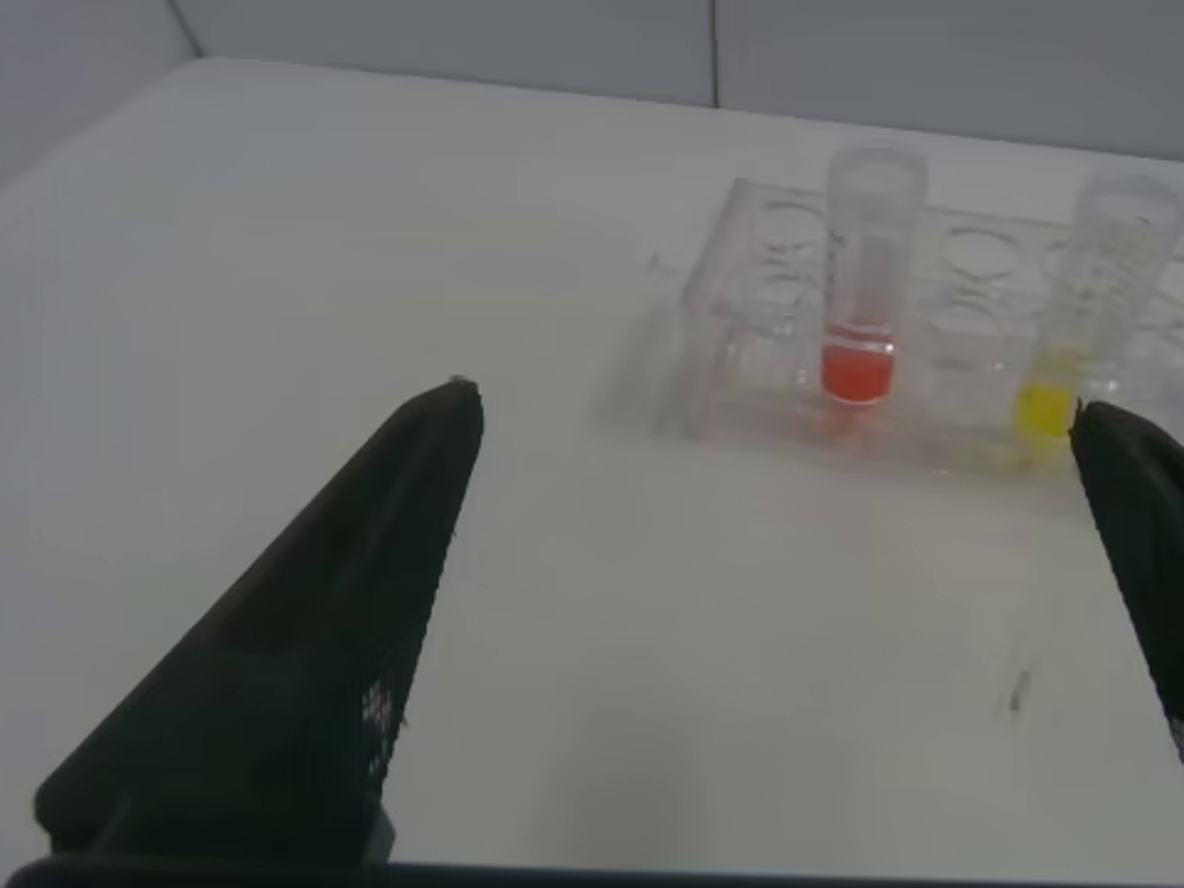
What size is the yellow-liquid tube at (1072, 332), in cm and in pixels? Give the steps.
Actual size ≈ 10.2 cm
Edge pixels: (1018, 441), (1150, 178)
Size in the image = √((1150 - 1018)² + (441 - 178)²) = 294 px
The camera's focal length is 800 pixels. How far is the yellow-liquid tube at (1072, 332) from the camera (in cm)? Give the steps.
Depth = focal length · actual size / size in the image = 800 · 10.2 / 294 = 27.8 cm
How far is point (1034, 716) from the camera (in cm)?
25.7
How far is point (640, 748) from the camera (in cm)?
25.9
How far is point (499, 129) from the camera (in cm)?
49.3
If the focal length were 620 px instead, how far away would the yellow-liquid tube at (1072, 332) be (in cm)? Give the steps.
Depth = focal length · actual size / size in the image = 620 · 10.2 / 294 = 21.5 cm
